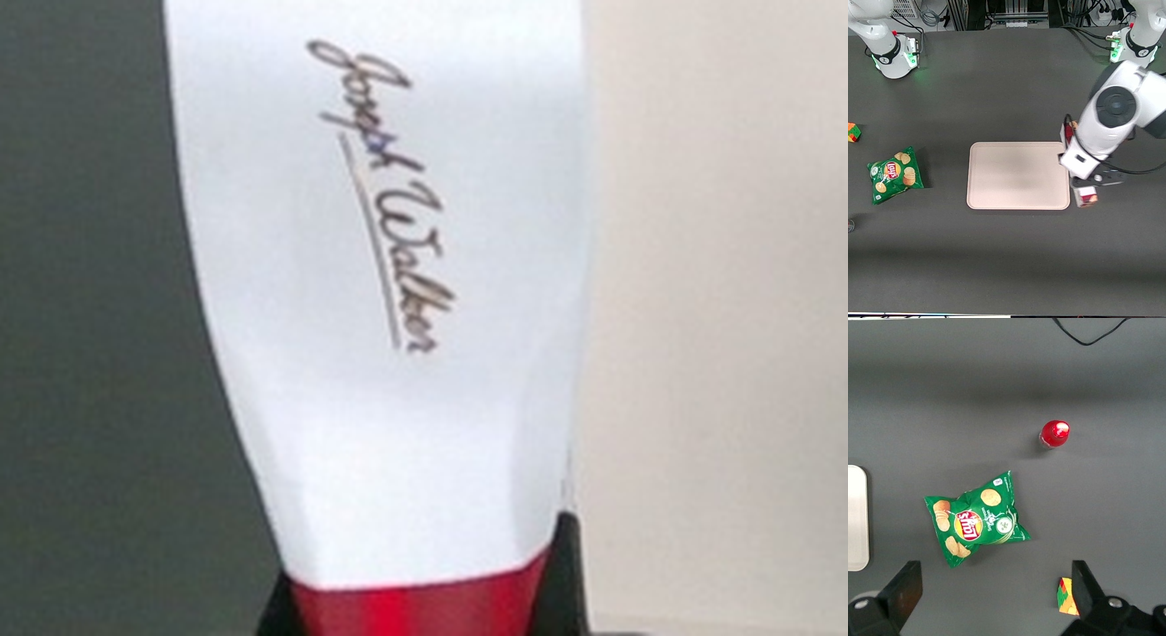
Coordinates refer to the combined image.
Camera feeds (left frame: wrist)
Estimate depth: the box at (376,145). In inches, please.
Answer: 4.5
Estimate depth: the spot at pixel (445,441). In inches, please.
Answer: 5.0
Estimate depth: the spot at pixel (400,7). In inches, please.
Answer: 4.4
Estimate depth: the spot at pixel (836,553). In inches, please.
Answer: 16.6
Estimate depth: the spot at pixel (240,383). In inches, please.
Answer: 4.9
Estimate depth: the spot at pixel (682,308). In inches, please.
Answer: 15.7
